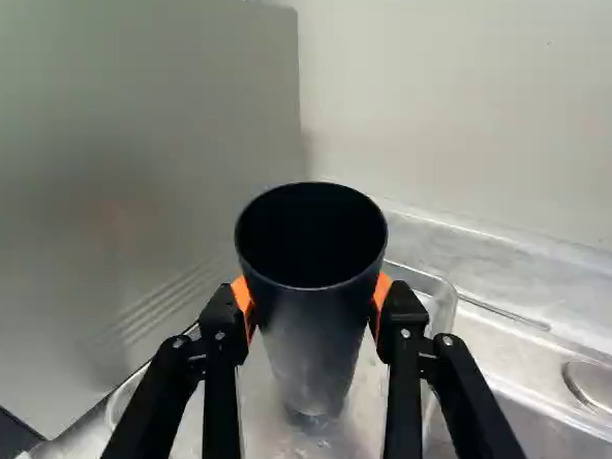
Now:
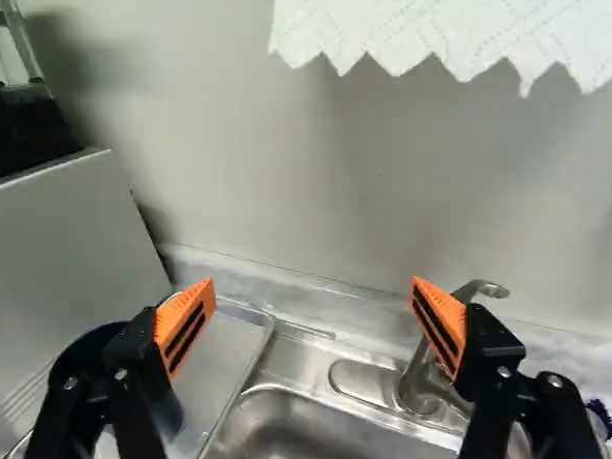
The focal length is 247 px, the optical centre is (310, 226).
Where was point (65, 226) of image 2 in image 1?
[238, 86]
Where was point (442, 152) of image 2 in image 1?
out of view
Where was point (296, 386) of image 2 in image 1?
[516, 389]
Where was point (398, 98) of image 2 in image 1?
out of view
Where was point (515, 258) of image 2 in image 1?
out of view
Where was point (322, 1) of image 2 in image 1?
out of view
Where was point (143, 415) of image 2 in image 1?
on the gripper
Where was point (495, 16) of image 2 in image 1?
out of view
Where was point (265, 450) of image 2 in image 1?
out of view
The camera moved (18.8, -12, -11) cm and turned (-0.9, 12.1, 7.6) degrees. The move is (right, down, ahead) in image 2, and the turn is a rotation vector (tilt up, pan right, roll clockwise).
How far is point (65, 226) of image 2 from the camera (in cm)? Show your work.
Match in image 1: (238, 86)
Lens distortion: small
With the camera's turn undone = (238, 86) rotated by (0.9, -12.1, -7.6) degrees = (155, 82)
Disparity in y = 82 - 226 = -144 px
Pixels from centre = 82 - 226 = -144 px
Depth = (focal length * move down - pixels from centre * move ahead) / disparity = (247 * (-12) - (-144) * (-11)) / (-144) = (-2964 - 1584) / (-144) = -4548 / (-144) = 31.6 cm
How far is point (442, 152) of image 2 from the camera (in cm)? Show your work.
Match in image 1: out of view, so can't triangulate
Depth: about 28.7 cm
